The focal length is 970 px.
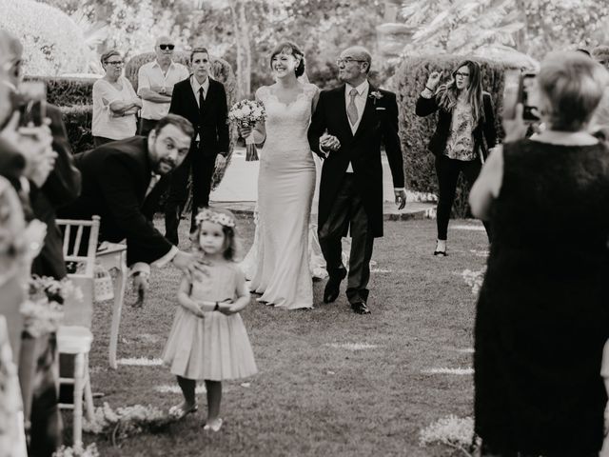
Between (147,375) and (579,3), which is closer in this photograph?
(147,375)

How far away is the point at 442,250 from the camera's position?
422 inches

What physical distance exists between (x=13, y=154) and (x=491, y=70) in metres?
12.3

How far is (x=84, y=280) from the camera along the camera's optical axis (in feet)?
14.6

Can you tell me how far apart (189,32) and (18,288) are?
3306 centimetres

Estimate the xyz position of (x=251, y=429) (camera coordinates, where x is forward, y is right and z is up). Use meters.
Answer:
(4.90, -0.27, -1.02)

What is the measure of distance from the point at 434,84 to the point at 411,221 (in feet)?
16.2

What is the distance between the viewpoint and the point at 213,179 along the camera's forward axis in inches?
561

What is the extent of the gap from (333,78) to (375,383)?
3051 centimetres

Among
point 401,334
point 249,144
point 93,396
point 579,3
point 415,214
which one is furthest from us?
point 579,3

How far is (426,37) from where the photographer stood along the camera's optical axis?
3080 centimetres

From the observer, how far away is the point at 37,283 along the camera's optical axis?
3736mm

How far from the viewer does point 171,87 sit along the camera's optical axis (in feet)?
37.1

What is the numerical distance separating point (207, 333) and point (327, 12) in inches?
1234

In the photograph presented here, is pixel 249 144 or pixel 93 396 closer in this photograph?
pixel 93 396

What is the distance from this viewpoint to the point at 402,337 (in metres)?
7.06

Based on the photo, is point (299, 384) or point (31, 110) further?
point (299, 384)

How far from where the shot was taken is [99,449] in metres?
4.47

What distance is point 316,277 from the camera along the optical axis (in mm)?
9117

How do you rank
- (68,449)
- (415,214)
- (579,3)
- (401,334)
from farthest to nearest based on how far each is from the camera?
(579,3) > (415,214) > (401,334) > (68,449)

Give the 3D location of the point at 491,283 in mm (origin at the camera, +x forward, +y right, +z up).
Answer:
(3529, 683, -200)

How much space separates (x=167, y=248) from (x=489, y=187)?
6.61 feet

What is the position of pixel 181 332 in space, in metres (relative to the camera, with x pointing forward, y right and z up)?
(4.75, -0.61, -0.51)
